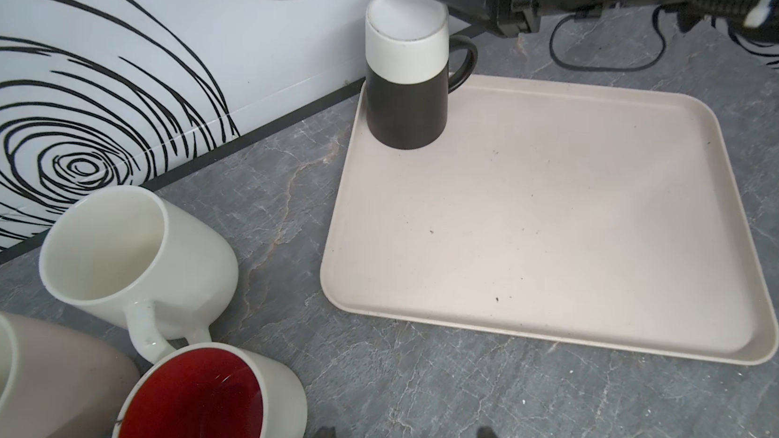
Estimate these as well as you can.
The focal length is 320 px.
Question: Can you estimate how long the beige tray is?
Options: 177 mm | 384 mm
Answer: 384 mm

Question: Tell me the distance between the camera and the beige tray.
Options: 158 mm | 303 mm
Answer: 303 mm

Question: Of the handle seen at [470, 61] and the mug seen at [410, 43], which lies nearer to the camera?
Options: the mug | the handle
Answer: the mug

